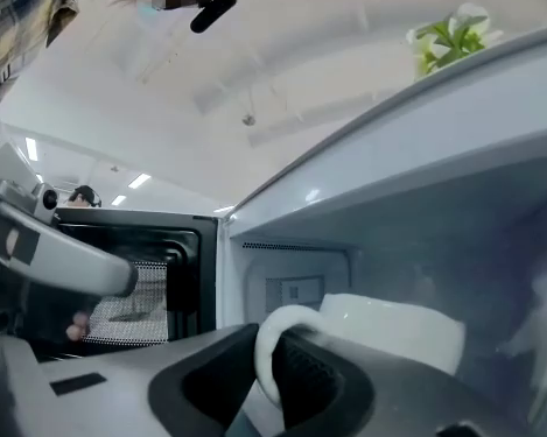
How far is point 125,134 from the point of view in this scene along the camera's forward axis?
1935 mm

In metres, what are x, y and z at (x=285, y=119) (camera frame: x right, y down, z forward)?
(0.229, -1.934, 3.249)

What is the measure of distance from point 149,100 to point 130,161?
1.03 metres

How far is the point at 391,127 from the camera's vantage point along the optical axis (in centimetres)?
6.2

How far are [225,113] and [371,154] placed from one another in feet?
12.08

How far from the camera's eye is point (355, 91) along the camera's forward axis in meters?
2.57

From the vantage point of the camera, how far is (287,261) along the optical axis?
275 millimetres

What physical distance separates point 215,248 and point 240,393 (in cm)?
16.9

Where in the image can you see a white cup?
(398,331)

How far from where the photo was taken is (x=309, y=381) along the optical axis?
62 mm

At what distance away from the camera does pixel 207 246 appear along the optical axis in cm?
21.3

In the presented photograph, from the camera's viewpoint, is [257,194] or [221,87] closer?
[257,194]

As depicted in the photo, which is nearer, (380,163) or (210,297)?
(380,163)

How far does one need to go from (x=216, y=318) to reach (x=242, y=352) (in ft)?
0.46

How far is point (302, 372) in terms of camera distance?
67 mm

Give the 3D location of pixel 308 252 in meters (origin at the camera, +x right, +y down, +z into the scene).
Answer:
(0.061, 0.058, 0.297)

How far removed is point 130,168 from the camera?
211.6 centimetres

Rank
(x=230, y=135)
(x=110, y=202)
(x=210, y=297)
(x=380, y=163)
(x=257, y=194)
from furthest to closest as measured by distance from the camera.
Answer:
(x=110, y=202)
(x=230, y=135)
(x=210, y=297)
(x=257, y=194)
(x=380, y=163)
